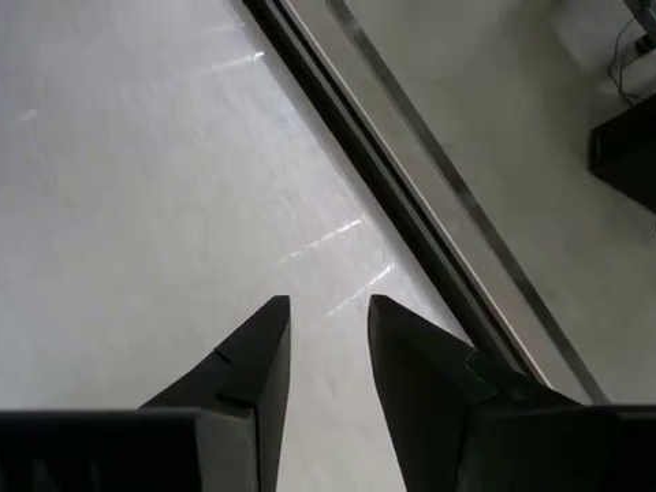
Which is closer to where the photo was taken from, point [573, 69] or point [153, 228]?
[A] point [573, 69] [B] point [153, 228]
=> [B]
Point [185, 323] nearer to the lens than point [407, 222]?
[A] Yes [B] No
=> [A]
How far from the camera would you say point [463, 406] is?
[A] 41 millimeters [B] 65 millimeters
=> [B]
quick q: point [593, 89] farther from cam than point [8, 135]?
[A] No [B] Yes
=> [B]
